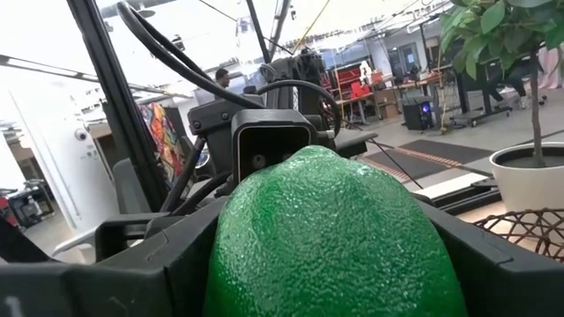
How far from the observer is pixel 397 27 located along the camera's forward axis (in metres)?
4.883

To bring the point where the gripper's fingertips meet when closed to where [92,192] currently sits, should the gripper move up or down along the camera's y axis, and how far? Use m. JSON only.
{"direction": "down", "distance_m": 0.401}

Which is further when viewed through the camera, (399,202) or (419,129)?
(419,129)

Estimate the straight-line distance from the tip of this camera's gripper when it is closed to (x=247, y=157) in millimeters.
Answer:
79

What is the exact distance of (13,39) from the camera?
3.068m

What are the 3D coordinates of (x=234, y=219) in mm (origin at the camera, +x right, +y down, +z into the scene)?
(-13, 16, 75)

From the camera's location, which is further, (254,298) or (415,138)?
(415,138)

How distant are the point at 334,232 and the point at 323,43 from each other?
5.271 m

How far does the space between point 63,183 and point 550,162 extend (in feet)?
13.962

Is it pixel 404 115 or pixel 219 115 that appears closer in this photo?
pixel 219 115

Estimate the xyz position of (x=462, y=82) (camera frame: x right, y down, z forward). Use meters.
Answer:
(2.798, -1.228, 4.481)

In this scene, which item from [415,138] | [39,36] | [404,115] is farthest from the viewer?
[404,115]

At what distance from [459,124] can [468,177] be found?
4128 mm

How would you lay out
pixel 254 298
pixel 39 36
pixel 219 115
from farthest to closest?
1. pixel 39 36
2. pixel 219 115
3. pixel 254 298

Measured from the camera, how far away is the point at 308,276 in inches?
2.37

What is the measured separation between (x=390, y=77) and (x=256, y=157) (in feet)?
17.679

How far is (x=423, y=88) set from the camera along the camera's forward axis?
491.4 cm

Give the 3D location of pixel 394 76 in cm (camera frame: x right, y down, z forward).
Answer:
(191.5, -147.8, 501.9)

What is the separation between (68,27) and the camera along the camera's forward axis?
11.418 feet

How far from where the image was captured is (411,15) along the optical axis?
4.836 m

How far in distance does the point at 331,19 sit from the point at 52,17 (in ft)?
12.858

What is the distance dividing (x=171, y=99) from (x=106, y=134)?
4.214ft

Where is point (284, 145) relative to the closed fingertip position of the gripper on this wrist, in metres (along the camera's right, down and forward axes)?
(-0.012, -0.027, 0.069)

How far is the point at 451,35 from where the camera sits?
411 mm

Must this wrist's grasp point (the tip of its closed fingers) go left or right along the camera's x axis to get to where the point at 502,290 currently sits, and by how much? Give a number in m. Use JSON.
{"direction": "right", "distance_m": 0.034}

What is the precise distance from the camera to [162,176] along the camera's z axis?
1.801ft

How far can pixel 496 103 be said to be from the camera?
4319 millimetres
